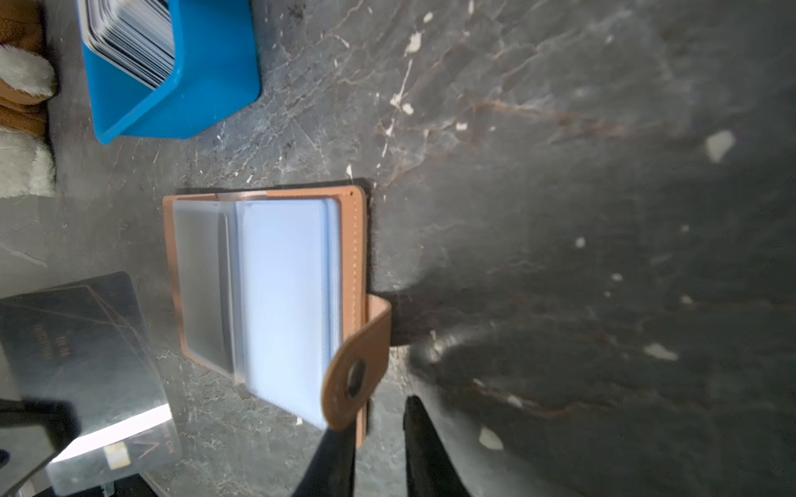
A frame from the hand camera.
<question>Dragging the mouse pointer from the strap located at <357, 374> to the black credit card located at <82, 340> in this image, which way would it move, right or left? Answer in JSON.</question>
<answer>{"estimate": "left"}</answer>
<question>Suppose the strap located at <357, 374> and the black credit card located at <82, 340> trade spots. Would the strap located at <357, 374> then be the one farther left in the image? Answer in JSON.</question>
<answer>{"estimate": "yes"}</answer>
